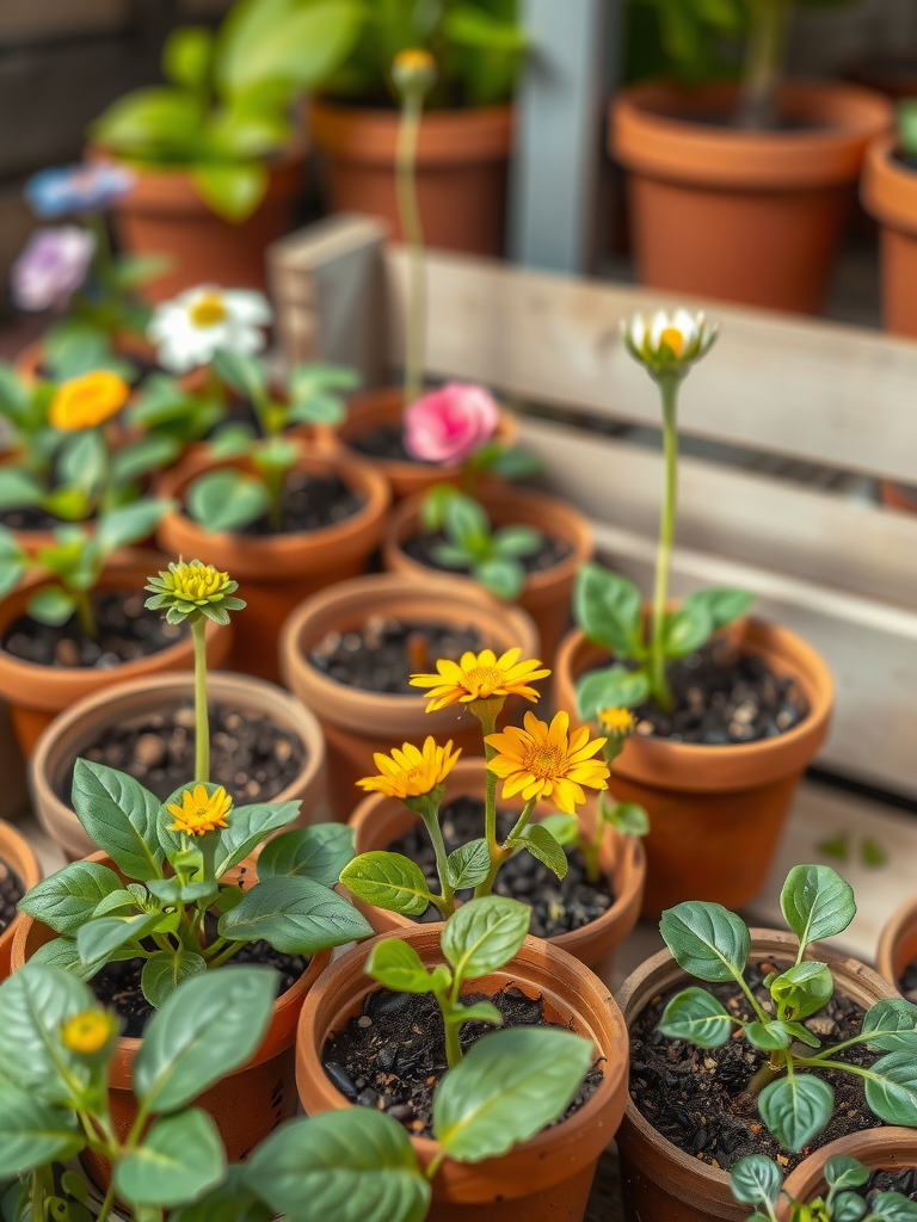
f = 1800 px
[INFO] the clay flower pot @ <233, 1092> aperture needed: 11.4 centimetres
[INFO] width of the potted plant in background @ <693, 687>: 12.1 centimetres
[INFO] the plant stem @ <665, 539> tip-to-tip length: 14.4 centimetres
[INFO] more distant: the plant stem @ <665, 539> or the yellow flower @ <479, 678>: the plant stem
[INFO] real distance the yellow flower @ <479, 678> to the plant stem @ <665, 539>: 21.2 centimetres
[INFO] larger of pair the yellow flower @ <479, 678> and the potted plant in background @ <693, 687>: the potted plant in background
